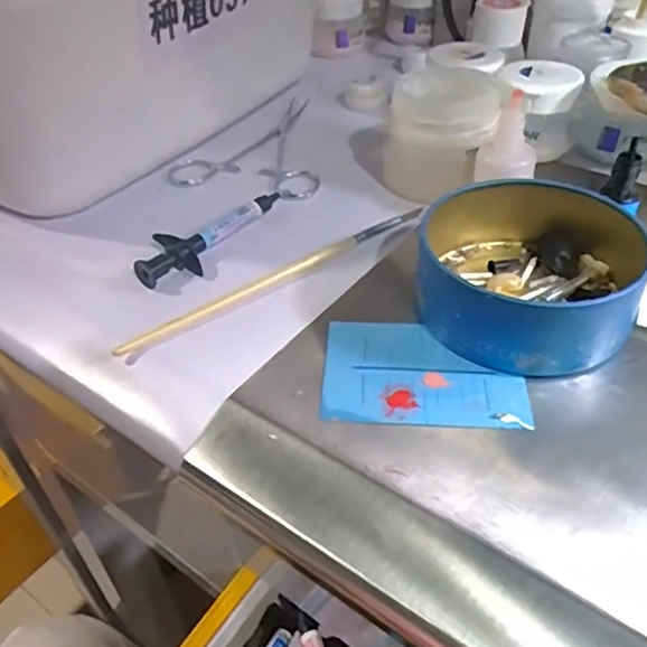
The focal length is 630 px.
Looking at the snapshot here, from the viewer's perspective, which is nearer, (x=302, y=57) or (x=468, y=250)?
(x=468, y=250)

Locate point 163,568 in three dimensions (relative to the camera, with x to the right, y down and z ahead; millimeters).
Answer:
(-164, 251, 647)

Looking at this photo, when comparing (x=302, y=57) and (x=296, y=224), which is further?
(x=302, y=57)

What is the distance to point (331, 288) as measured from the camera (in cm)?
31.2

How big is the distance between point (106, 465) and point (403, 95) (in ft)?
1.996

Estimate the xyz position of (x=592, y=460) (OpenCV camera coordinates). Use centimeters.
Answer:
(9.9, 5.1, 23.2)

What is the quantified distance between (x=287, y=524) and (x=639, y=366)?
0.159 meters

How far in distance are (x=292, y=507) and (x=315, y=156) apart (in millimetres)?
258

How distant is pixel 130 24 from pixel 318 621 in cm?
33.2

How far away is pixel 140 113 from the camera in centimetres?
36.8

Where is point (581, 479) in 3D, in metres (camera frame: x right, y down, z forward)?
(0.093, 0.056, 0.226)

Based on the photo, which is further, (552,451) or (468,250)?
(468,250)

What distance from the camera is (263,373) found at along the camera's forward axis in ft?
0.883

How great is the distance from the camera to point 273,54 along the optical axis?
1.419 feet

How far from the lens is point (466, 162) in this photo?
34.5cm

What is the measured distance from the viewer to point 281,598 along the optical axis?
1.226ft

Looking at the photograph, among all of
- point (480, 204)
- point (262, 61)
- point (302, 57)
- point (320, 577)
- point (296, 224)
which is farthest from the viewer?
point (302, 57)

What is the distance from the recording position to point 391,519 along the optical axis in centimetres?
21.7

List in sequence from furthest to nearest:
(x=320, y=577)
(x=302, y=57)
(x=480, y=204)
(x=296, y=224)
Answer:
(x=302, y=57), (x=296, y=224), (x=480, y=204), (x=320, y=577)

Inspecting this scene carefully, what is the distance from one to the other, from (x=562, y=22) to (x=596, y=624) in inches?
15.89

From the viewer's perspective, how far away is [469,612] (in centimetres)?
19.7

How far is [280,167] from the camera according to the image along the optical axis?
1.328 ft

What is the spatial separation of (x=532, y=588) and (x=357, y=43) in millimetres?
488
